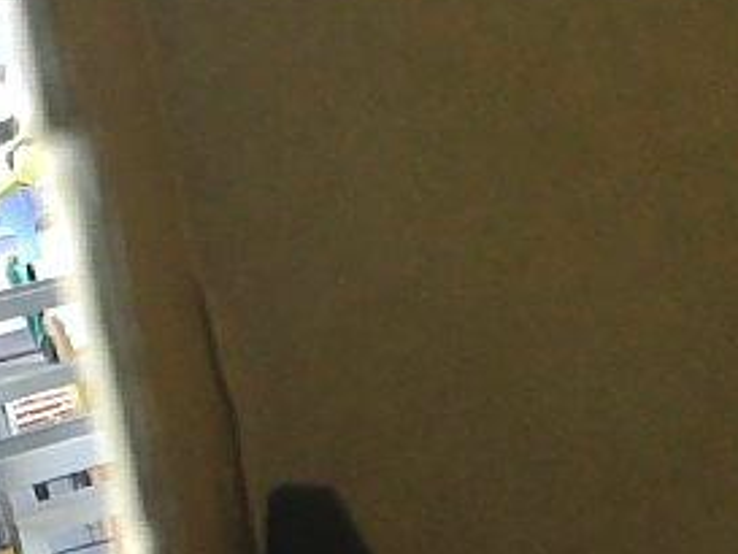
### Give me the depth of pixel (674, 279). A rough figure will do.
Approximately 15 cm.

### Report the point-to-point distance between pixel (674, 279) and pixel (396, 209). A rough figure will do.
Best guess: 3 cm.

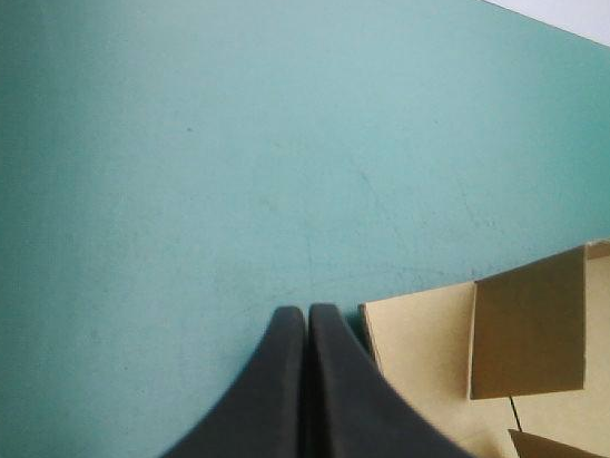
### Give me the depth of pixel (40, 136). A rough figure will do.
Approximately 34 cm.

### Report the point-to-point distance between pixel (237, 232) and pixel (485, 456). A rough figure will do.
Best guess: 22 cm.

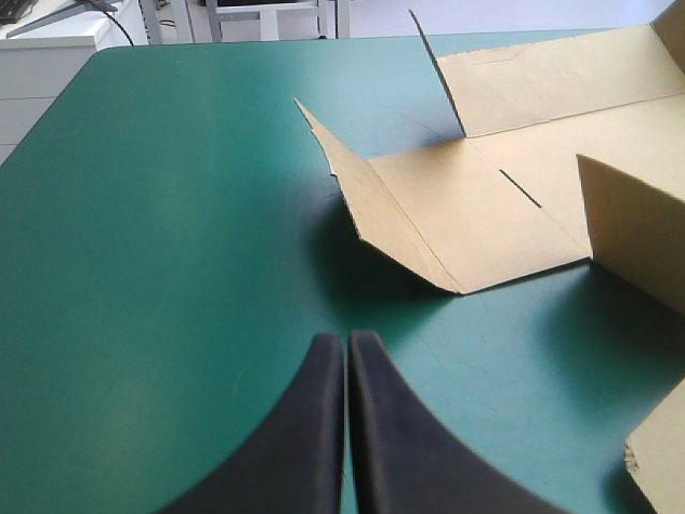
### Give me the depth of pixel (416, 126). A rough figure will do.
Approximately 53 cm.

### Report the point-to-point distance between pixel (416, 126) and pixel (410, 380). A rough figure will do.
Best guess: 30 cm.

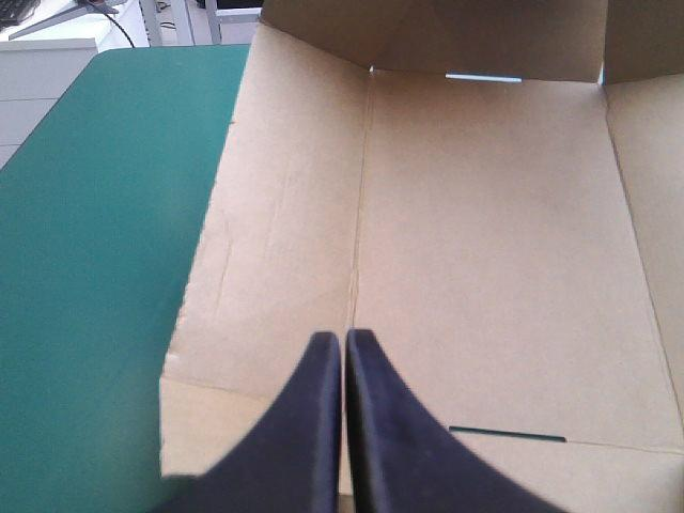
### Give me the depth of pixel (180, 269). A rough figure will do.
Approximately 39 cm.

### Report the point-to-point distance between pixel (259, 461) and pixel (26, 339). A rough figure will do.
Best guess: 33 cm.

